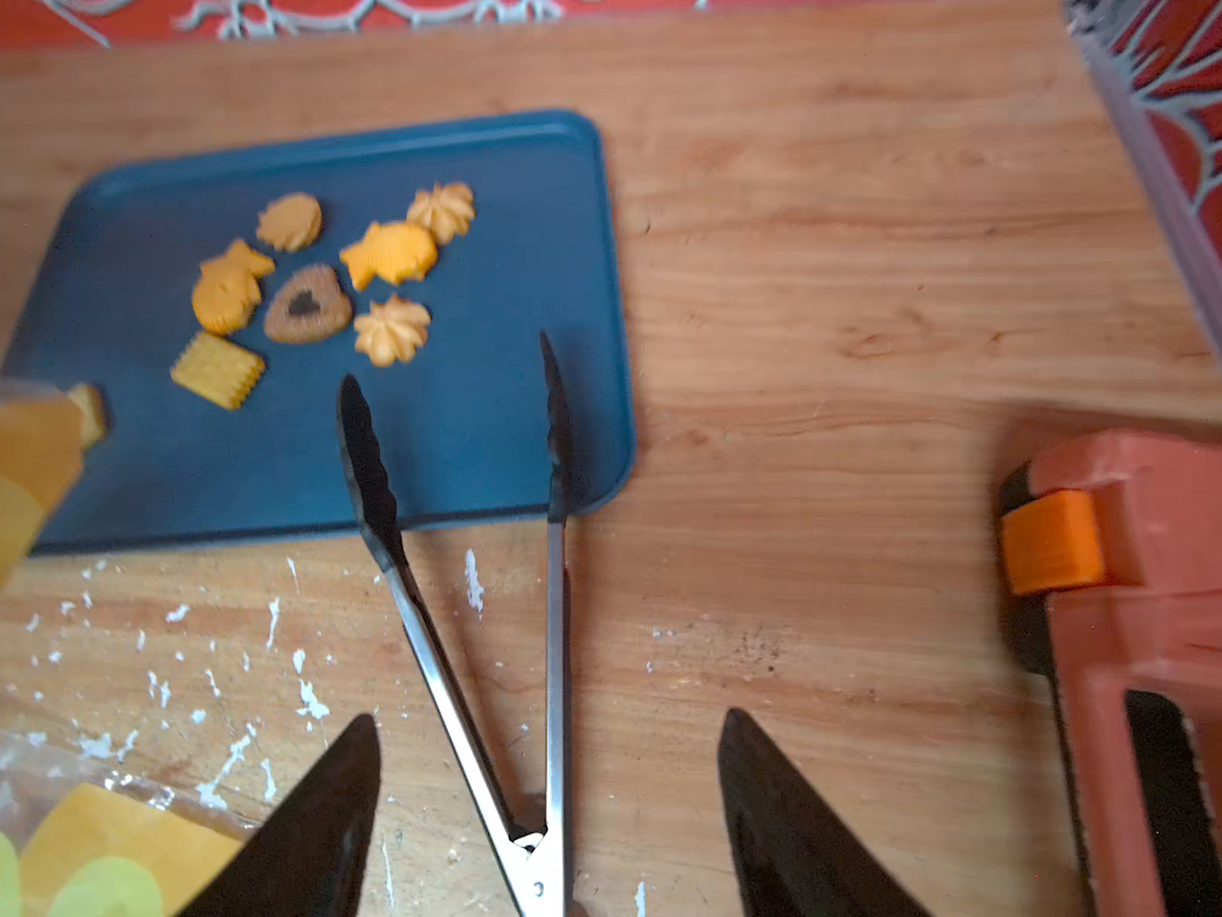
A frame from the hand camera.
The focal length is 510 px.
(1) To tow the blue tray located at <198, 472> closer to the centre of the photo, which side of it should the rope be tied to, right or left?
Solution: right
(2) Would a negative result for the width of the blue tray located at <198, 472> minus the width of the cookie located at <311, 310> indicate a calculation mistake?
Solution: yes
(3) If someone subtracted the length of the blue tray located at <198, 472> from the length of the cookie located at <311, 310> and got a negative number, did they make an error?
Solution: no
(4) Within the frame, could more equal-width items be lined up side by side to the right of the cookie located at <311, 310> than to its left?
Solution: yes
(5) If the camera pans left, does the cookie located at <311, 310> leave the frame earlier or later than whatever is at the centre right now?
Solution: later
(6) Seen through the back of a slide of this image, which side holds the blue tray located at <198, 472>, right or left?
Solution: right
